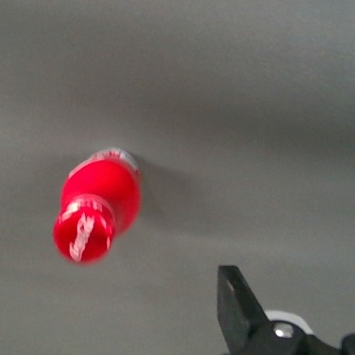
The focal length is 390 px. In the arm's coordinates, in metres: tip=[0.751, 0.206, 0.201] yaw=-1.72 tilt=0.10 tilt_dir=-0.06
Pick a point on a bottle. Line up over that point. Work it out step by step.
Bottle: at (95, 204)
Spot straight below the gripper: (104, 246)
Offset right in the image ≈ -0.005 m
Offset up in the image ≈ 0.018 m
Image right, in the arm's axes = (cos(yaw), sin(yaw)) = (cos(-1.72), sin(-1.72)) = (-0.149, -0.989)
Image up, in the arm's axes = (-sin(yaw), cos(yaw)) = (0.989, -0.149)
Move = offset right × image right + offset up × image up = -0.005 × (-0.149, -0.989) + 0.018 × (0.989, -0.149) = (0.019, 0.002) m
Goal = tip + move = (0.751, 0.206) + (0.019, 0.002) = (0.770, 0.208) m
Length of the move = √(0.019² + 0.002²) = 0.019 m
Lined up already (within 0.02 m)? 0.019 < 0.02, so yes
